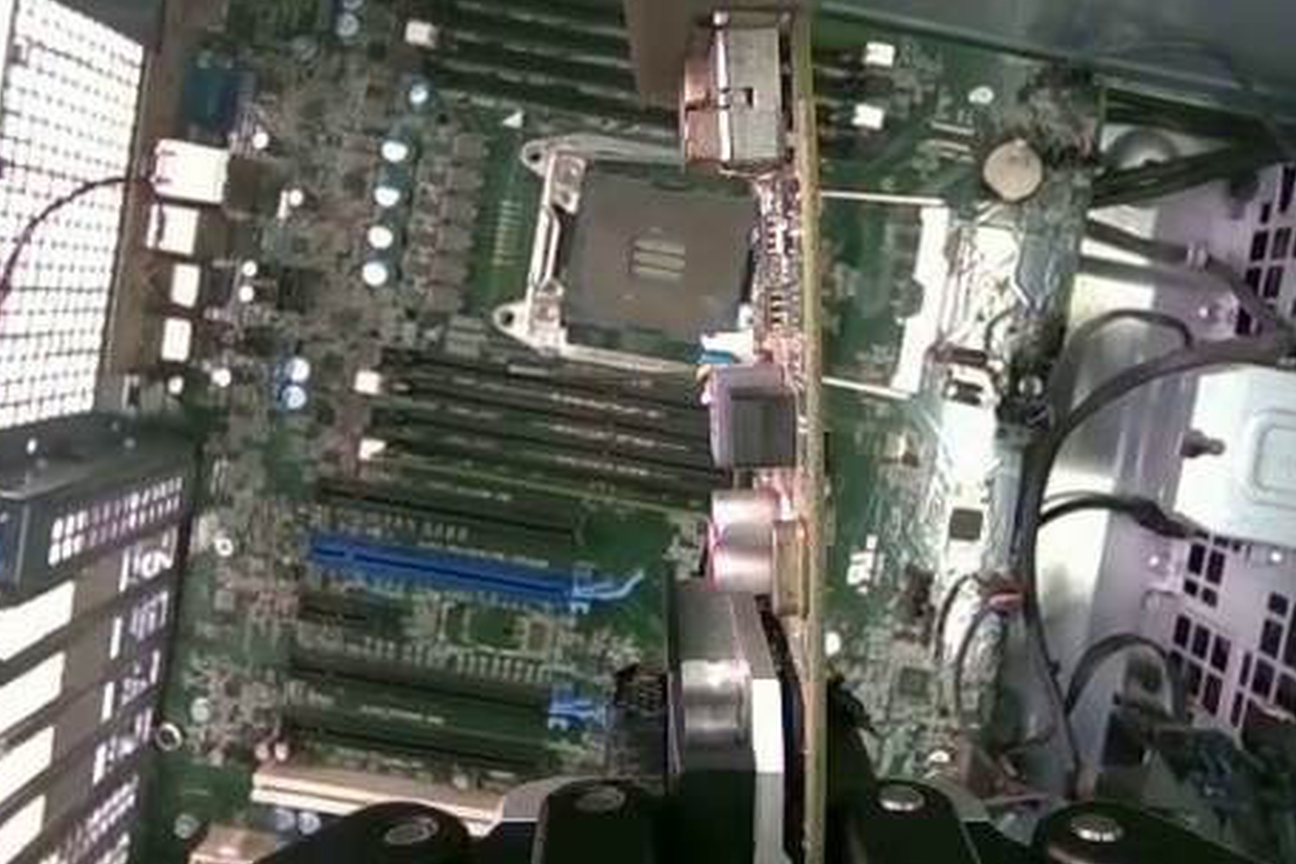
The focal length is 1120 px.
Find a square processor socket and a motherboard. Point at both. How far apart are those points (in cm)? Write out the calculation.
Square processor socket: pixel (657, 257), depth: about 37.8 cm
Motherboard: pixel (441, 294), depth: about 37.7 cm
Difference in the image plane: about 7.4 cm
Depth difference = 37.8 - 37.7 = 0.1 cm
Straight-line distance = sqrt(difference in the image plane^2 + depth difference^2) = sqrt(7.4^2 + 0.1^2) = 7.4 cm
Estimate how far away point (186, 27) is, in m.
0.35
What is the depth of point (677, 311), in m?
0.38
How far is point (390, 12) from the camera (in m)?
0.37
